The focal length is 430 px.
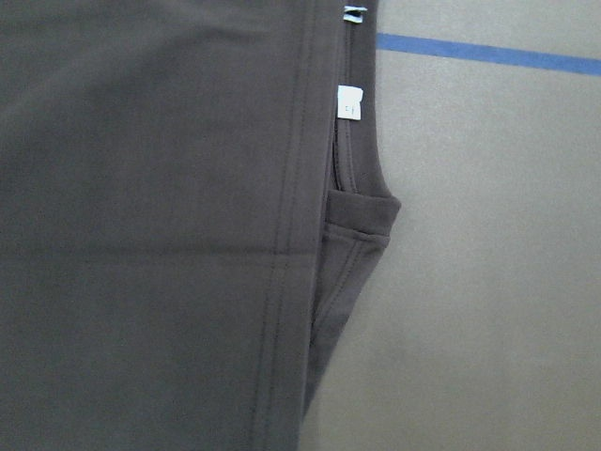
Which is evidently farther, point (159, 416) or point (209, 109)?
point (209, 109)

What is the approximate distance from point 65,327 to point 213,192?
9.2 centimetres

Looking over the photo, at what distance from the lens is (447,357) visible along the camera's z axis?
201mm

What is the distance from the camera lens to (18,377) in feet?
0.631

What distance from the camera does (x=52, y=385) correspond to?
19.2 centimetres

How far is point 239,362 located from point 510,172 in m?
0.163

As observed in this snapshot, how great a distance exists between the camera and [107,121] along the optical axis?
8.66 inches

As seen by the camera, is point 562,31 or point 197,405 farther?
point 562,31

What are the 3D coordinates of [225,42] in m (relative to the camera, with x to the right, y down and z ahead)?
(-0.041, -0.097, 0.232)

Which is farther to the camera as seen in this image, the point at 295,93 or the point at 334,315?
the point at 295,93

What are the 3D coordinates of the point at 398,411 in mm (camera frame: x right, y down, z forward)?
(44, 84, 195)

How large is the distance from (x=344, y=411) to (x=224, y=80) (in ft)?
0.566

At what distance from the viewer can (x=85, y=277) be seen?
203mm

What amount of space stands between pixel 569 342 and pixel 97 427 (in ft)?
0.715

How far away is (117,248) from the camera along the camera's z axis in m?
0.206

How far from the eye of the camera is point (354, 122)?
0.223m

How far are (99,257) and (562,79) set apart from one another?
10.13 inches

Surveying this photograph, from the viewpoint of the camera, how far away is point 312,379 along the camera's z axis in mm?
196

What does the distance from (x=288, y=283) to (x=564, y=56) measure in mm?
196

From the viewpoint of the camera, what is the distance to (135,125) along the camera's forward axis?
0.722 feet

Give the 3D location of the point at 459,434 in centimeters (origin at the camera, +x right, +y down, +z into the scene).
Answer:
(7.0, 9.4, 19.3)
